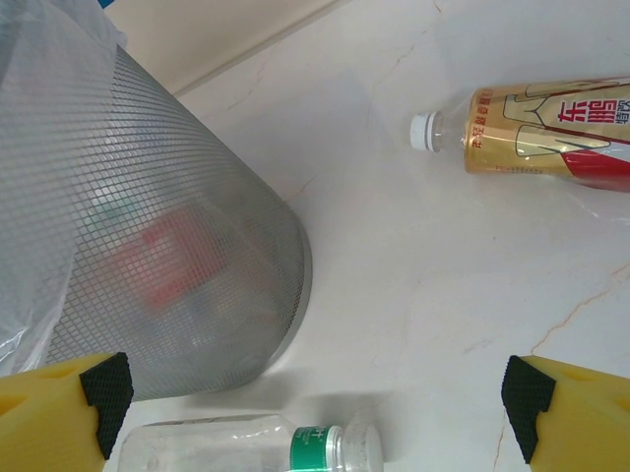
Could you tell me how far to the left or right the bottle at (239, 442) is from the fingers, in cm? Left by 6 cm.
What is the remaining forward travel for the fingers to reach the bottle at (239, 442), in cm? 13 cm.
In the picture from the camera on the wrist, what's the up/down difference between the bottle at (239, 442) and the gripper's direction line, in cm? Down by 21 cm.
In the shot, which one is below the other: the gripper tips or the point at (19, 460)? The point at (19, 460).
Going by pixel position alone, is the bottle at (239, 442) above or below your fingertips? Below.
